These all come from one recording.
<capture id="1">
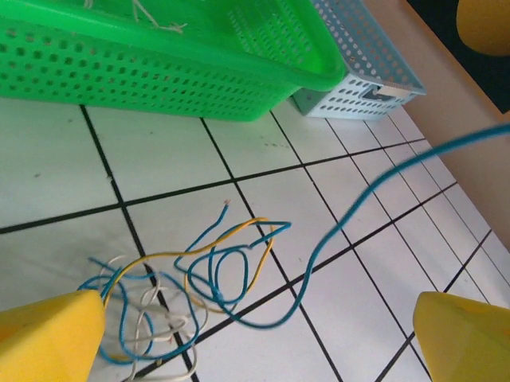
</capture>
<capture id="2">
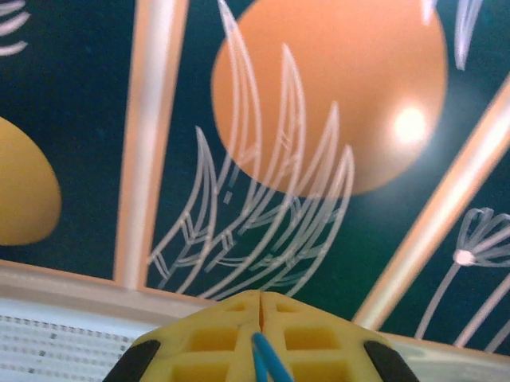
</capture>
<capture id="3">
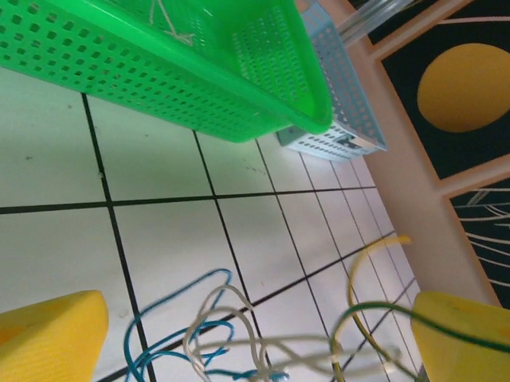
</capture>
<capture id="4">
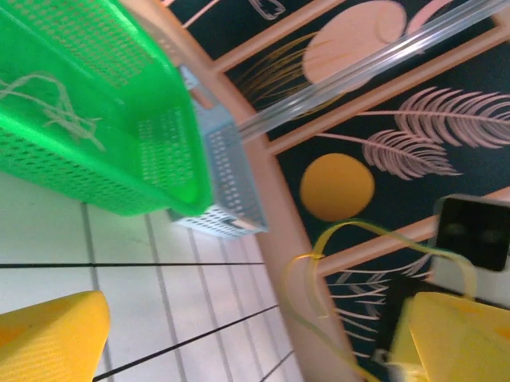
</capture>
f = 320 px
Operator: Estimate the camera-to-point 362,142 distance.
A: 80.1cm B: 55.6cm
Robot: A
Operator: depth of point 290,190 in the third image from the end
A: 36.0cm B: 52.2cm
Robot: A
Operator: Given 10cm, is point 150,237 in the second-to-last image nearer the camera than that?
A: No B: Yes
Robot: A
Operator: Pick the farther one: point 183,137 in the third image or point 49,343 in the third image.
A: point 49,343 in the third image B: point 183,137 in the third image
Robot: B
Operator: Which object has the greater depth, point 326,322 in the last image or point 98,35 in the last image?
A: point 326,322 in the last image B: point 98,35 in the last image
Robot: A
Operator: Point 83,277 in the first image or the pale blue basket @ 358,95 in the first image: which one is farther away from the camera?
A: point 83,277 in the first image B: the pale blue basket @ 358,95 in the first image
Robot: B
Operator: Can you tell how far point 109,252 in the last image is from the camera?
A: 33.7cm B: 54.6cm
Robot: A
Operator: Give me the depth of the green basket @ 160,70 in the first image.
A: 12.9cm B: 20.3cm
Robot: B
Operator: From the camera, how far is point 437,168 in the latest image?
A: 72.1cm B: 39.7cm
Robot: A
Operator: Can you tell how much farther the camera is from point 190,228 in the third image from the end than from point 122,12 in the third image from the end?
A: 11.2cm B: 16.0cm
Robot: A
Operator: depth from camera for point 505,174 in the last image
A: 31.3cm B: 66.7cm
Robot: B
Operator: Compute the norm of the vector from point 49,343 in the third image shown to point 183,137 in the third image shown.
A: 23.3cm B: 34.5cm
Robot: A
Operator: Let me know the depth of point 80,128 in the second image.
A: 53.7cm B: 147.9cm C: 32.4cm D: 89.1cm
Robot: C
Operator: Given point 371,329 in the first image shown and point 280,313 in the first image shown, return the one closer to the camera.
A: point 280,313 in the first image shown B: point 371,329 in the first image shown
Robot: A
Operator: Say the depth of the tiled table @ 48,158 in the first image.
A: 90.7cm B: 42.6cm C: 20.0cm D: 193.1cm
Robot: C
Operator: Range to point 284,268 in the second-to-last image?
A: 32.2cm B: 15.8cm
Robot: A
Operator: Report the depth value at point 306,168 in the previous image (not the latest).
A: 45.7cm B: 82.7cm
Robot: A
